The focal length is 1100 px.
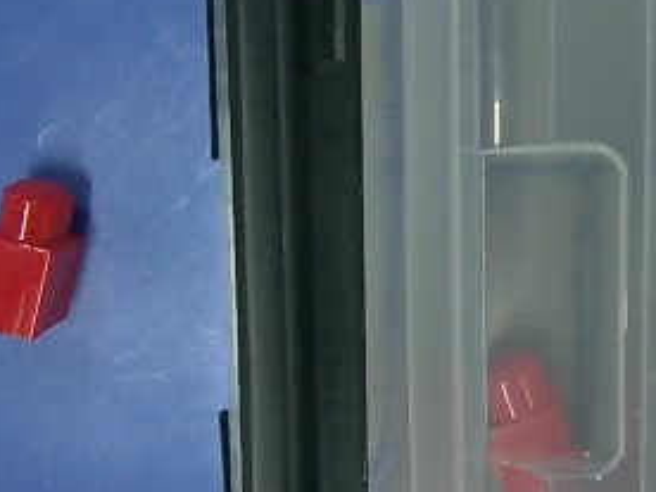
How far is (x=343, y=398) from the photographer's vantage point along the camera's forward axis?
28.8cm

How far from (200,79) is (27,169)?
0.081m

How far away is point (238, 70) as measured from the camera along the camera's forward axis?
0.864 ft

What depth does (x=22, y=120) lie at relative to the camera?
45.7 cm

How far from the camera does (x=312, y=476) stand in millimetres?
291

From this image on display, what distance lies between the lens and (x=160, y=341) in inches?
18.43

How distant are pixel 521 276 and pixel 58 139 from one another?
19.2 cm

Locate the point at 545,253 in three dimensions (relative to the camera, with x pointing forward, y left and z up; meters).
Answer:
(0.431, -0.086, -0.003)

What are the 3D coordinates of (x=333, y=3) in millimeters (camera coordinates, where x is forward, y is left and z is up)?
(266, -1, 59)

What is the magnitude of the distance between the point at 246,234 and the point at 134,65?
192mm

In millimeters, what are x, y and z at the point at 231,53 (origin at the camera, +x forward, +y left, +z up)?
(263, 22, 45)

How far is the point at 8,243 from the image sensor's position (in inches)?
17.36

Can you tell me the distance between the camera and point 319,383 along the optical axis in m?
0.287

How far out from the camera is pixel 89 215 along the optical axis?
46.1 centimetres

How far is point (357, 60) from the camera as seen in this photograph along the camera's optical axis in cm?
27.1
